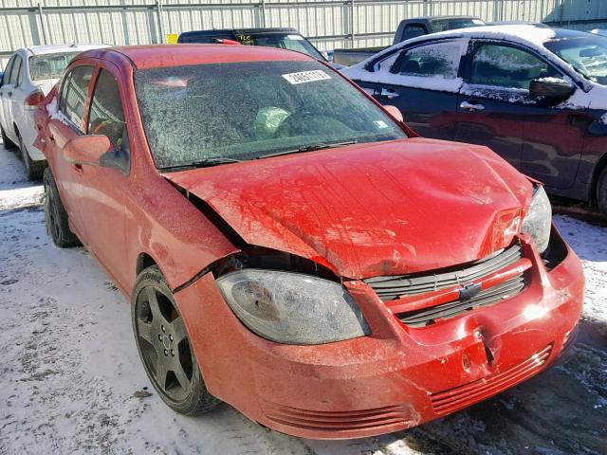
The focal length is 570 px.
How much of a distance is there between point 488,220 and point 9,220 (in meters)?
4.83

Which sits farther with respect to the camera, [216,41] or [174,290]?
[216,41]

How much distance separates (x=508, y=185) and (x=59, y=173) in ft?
10.1

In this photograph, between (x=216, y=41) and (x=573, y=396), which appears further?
(x=216, y=41)

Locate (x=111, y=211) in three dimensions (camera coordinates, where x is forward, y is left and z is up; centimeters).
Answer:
(293, 99, 8)

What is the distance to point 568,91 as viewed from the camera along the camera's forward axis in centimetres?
446

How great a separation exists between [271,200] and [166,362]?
2.91ft

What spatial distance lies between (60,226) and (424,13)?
2166 centimetres

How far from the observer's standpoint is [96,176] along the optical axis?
123 inches

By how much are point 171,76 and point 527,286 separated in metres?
2.02

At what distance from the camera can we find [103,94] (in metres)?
3.24

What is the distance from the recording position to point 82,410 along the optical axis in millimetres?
2559

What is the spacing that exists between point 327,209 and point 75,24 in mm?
18184

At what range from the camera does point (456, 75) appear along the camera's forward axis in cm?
540

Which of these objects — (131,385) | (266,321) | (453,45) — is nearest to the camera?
(266,321)

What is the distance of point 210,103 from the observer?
2916 mm

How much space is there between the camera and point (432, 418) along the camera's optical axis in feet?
6.44

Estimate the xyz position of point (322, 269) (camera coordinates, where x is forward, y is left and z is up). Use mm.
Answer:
(2012, -68, -149)

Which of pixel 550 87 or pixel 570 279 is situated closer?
pixel 570 279

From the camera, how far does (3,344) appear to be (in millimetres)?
3188

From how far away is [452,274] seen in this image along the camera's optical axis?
207 cm

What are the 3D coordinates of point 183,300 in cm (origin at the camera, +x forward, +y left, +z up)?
(217, 46, -28)

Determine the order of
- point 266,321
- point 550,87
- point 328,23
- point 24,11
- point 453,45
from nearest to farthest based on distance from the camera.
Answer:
point 266,321 < point 550,87 < point 453,45 < point 24,11 < point 328,23
